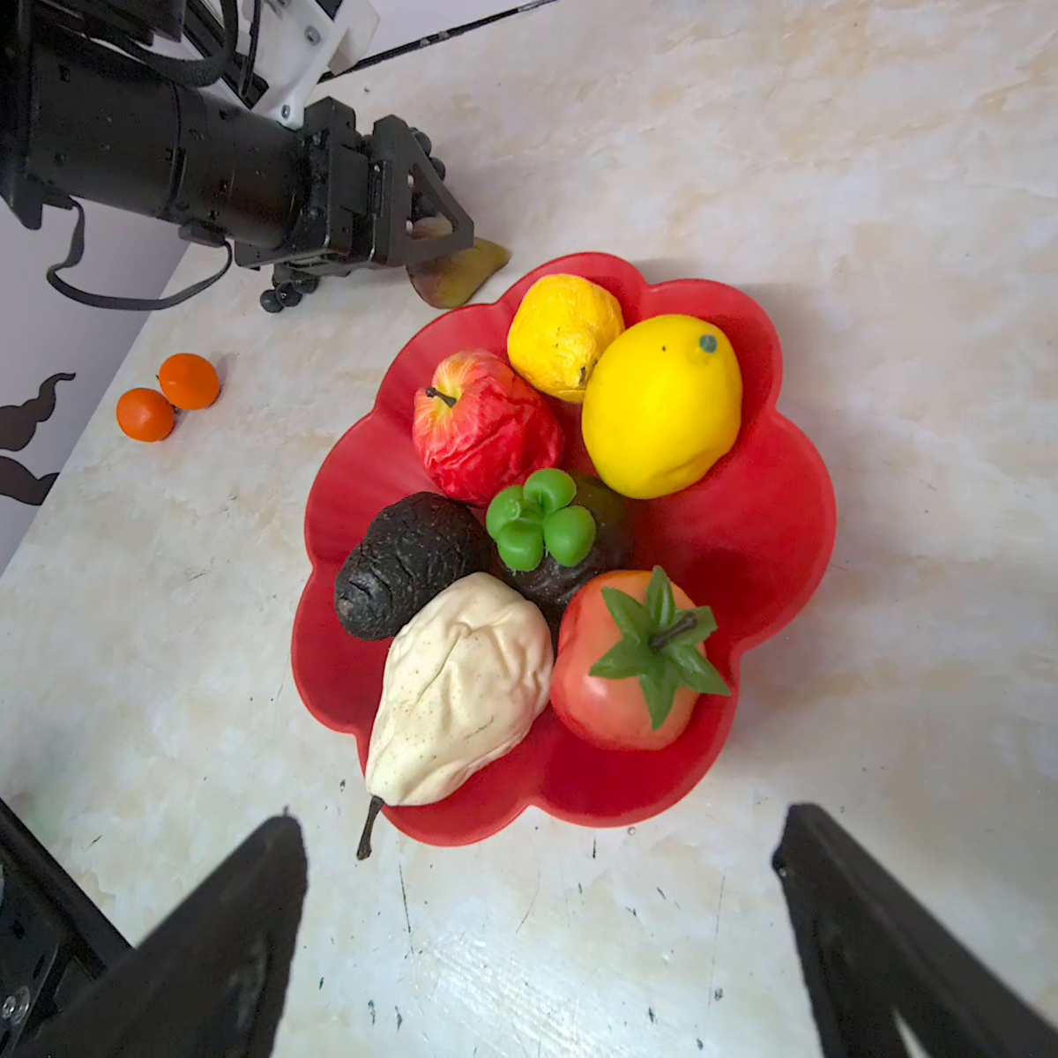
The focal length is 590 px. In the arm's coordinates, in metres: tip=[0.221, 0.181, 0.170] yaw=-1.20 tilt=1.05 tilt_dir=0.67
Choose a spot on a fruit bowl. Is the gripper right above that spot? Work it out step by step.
Fruit bowl: pixel (772, 547)
Going straight down, the gripper lands at: (739, 862)
Gap right in the picture ~ 0.035 m
Gap up in the picture ~ 0.097 m
Picture right, in the arm's axes = (cos(yaw), sin(yaw)) = (cos(-1.20), sin(-1.20)) = (0.362, -0.932)
Picture up, in the arm's axes = (-sin(yaw), cos(yaw)) = (0.932, 0.362)
Move = gap right * picture right + gap up * picture up = 0.035 * (0.362, -0.932) + 0.097 * (0.932, 0.362) = (0.103, 0.002) m
Goal = tip + move = (0.221, 0.181) + (0.103, 0.002) = (0.324, 0.183) m
Length of the move = sqrt(0.103**2 + 0.002**2) = 0.103 m
Lined up (within 0.02 m)? 0.103 >= 0.02, so no
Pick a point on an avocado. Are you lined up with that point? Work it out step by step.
Avocado: pixel (406, 569)
Going straight down, the gripper lands at: (739, 862)
Gap right in the picture ~ -0.114 m
Gap up in the picture ~ 0.103 m
Picture right, in the arm's axes = (cos(yaw), sin(yaw)) = (cos(-1.20), sin(-1.20)) = (0.362, -0.932)
Picture up, in the arm's axes = (-sin(yaw), cos(yaw)) = (0.932, 0.362)
Move = gap right * picture right + gap up * picture up = -0.114 * (0.362, -0.932) + 0.103 * (0.932, 0.362) = (0.055, 0.144) m
Goal = tip + move = (0.221, 0.181) + (0.055, 0.144) = (0.276, 0.325) m
Length of the move = sqrt(0.055**2 + 0.144**2) = 0.154 m
Lined up (within 0.02 m)? 0.154 >= 0.02, so no
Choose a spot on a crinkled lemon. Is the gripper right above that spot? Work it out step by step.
Crinkled lemon: pixel (560, 334)
Going straight down, the gripper lands at: (739, 862)
Gap right in the picture ~ -0.036 m
Gap up in the picture ~ 0.194 m
Picture right, in the arm's axes = (cos(yaw), sin(yaw)) = (cos(-1.20), sin(-1.20)) = (0.362, -0.932)
Picture up, in the arm's axes = (-sin(yaw), cos(yaw)) = (0.932, 0.362)
Move = gap right * picture right + gap up * picture up = -0.036 * (0.362, -0.932) + 0.194 * (0.932, 0.362) = (0.168, 0.104) m
Goal = tip + move = (0.221, 0.181) + (0.168, 0.104) = (0.389, 0.285) m
Length of the move = sqrt(0.168**2 + 0.104**2) = 0.198 m
Lined up (within 0.02 m)? 0.198 >= 0.02, so no
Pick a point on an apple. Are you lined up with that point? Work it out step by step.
Apple: pixel (483, 424)
Going straight down, the gripper lands at: (739, 862)
Gap right in the picture ~ -0.076 m
Gap up in the picture ~ 0.161 m
Picture right, in the arm's axes = (cos(yaw), sin(yaw)) = (cos(-1.20), sin(-1.20)) = (0.362, -0.932)
Picture up, in the arm's axes = (-sin(yaw), cos(yaw)) = (0.932, 0.362)
Move = gap right * picture right + gap up * picture up = -0.076 * (0.362, -0.932) + 0.161 * (0.932, 0.362) = (0.123, 0.129) m
Goal = tip + move = (0.221, 0.181) + (0.123, 0.129) = (0.344, 0.310) m
Length of the move = sqrt(0.123**2 + 0.129**2) = 0.178 m
Lined up (within 0.02 m)? 0.178 >= 0.02, so no
